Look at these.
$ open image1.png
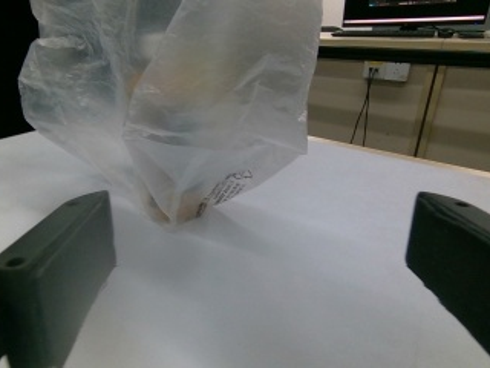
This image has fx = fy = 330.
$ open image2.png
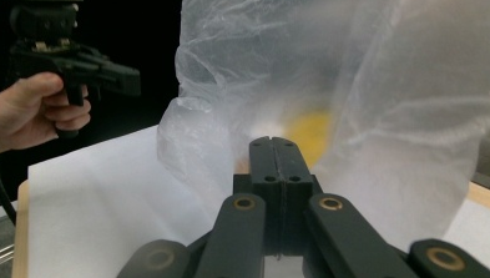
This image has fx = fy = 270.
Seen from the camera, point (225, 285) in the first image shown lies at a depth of 246 millimeters.
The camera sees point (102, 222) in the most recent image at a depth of 369 millimeters.
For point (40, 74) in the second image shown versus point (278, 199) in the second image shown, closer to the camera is point (278, 199) in the second image shown.
